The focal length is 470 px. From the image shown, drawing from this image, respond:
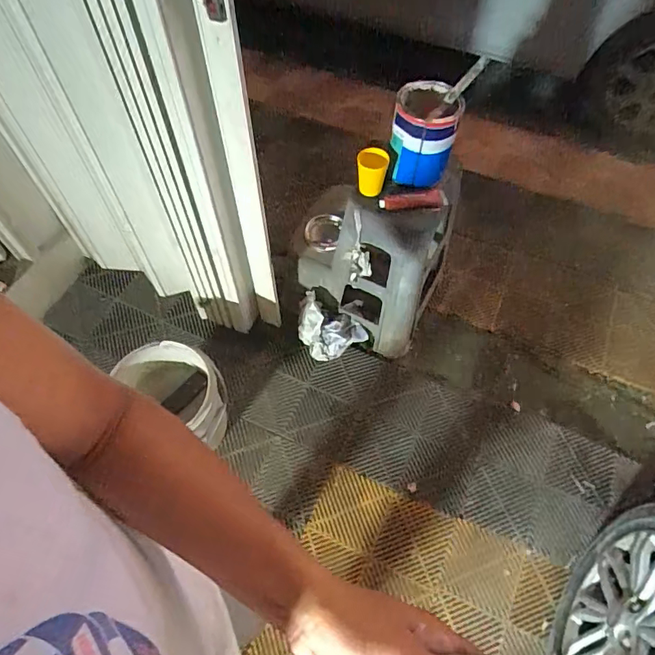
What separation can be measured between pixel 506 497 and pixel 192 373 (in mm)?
1028

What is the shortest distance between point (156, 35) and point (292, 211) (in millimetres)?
1229

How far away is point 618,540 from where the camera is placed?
1.196 m

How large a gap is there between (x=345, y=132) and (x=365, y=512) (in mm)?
1713

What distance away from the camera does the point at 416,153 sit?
121.6 centimetres

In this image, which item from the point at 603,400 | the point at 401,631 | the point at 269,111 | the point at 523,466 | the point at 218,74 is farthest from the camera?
the point at 269,111

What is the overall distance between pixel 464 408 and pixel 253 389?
73.8cm

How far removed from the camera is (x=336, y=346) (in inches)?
62.23

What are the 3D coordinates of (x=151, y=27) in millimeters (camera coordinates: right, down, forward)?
(-291, -497, 783)

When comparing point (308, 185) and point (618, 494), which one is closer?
point (618, 494)

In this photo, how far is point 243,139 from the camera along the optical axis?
102.8 cm

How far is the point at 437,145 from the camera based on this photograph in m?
1.177

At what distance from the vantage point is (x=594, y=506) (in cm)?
145.3

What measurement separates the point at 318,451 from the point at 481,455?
0.530 meters

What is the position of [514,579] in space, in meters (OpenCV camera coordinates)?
(0.532, 0.717, 1.344)

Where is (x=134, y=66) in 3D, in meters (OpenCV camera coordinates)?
(-0.352, -0.475, 0.859)

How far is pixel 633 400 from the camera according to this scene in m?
1.613

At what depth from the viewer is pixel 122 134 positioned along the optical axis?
106.3cm

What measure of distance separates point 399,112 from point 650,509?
111.1cm

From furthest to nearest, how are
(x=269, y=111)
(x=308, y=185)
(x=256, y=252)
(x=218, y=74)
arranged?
1. (x=269, y=111)
2. (x=308, y=185)
3. (x=256, y=252)
4. (x=218, y=74)

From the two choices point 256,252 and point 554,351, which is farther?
point 554,351

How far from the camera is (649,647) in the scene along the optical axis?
36.42 inches

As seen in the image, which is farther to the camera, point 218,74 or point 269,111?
point 269,111
